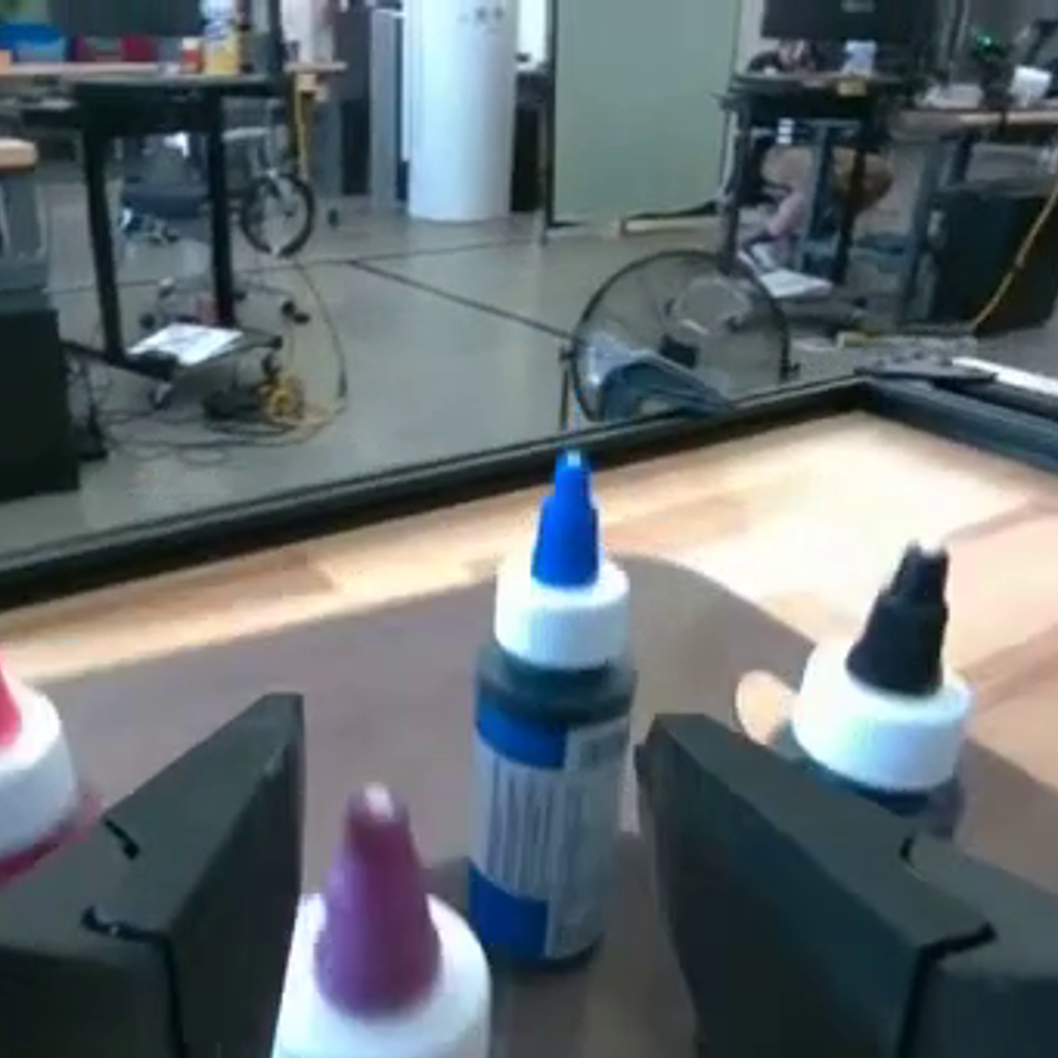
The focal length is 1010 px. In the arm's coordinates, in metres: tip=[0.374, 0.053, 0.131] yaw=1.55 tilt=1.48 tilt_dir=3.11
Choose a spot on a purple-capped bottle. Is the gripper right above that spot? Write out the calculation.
Purple-capped bottle: pixel (376, 932)
Going straight down, the gripper lands: below the image
Offset right in the image ≈ -0.007 m
Offset up in the image ≈ 0.020 m
Image right, in the arm's axes = (cos(yaw), sin(yaw)) = (cos(1.55), sin(1.55)) = (0.021, 1.000)
Image up, in the arm's axes = (-sin(yaw), cos(yaw)) = (-1.000, 0.021)
Move = offset right × image right + offset up × image up = -0.007 × (0.021, 1.000) + 0.020 × (-1.000, 0.021) = (-0.020, -0.007) m
New position = tip + move = (0.374, 0.053) + (-0.020, -0.007) = (0.354, 0.046) m
Distance to move = √((-0.020)² + (-0.007)²) = 0.021 m
Lined up (within 0.02 m)? 0.021 ≥ 0.02, so no
